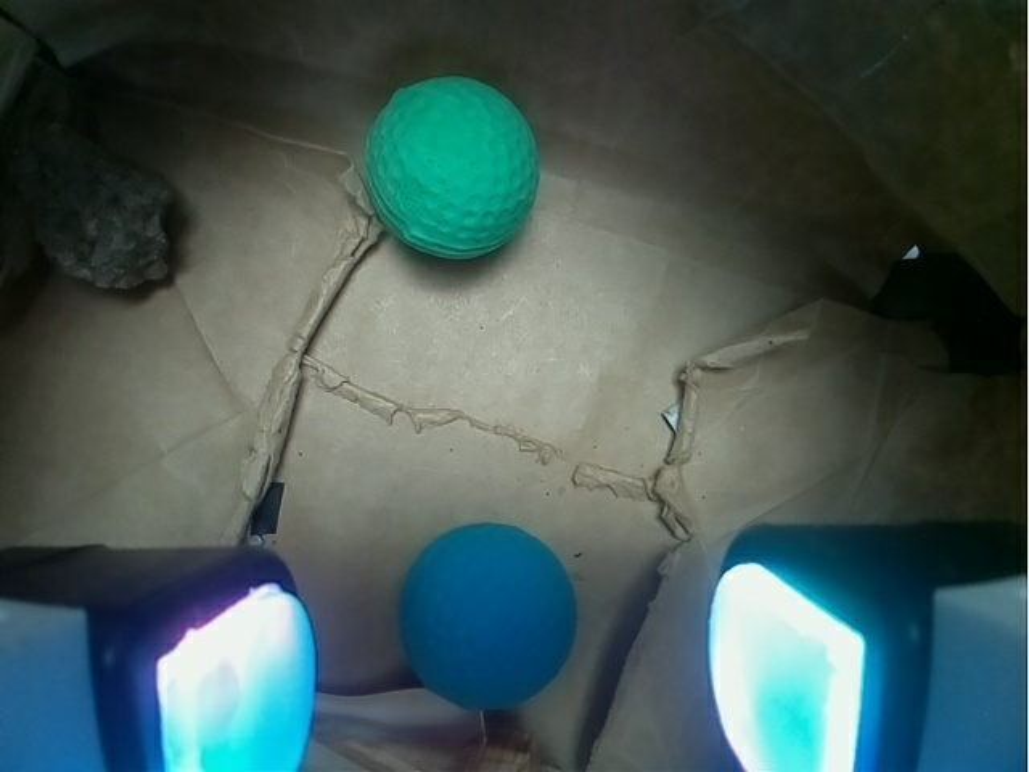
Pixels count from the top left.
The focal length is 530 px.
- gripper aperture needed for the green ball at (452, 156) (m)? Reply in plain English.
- 0.038 m wide.
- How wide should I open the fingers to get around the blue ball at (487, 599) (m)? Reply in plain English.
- I'd say 0.040 m.
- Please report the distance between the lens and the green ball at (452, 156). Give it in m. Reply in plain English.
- About 0.109 m from the camera.
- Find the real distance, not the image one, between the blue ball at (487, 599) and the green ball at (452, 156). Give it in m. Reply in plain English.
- That's roughly 0.094 m.
